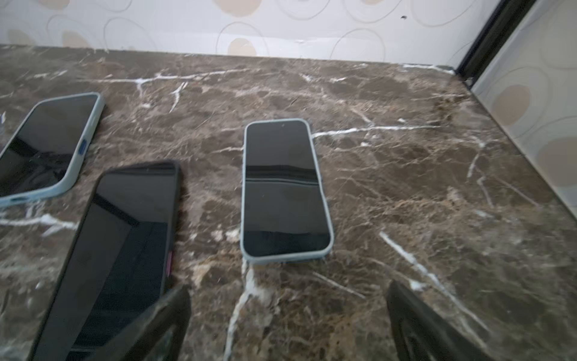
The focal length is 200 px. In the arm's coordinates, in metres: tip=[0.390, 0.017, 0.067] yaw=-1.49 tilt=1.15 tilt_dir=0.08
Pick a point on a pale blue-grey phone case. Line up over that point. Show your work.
Pale blue-grey phone case: at (287, 256)
Spot straight below the gripper: (286, 312)
Error right in the image ≈ 0.001 m
Error up in the image ≈ 0.032 m
Image right, in the arm's axes = (cos(yaw), sin(yaw)) = (cos(-1.49), sin(-1.49)) = (0.081, -0.997)
Image up, in the arm's axes = (-sin(yaw), cos(yaw)) = (0.997, 0.081)
Move = error right × image right + error up × image up = 0.001 × (0.081, -0.997) + 0.032 × (0.997, 0.081) = (0.032, 0.002) m
Goal = tip + move = (0.390, 0.017) + (0.032, 0.002) = (0.422, 0.019) m
Distance to move = √(0.032² + 0.002²) = 0.032 m
Lined up to begin with (within 0.02 m)? 0.032 ≥ 0.02, so no
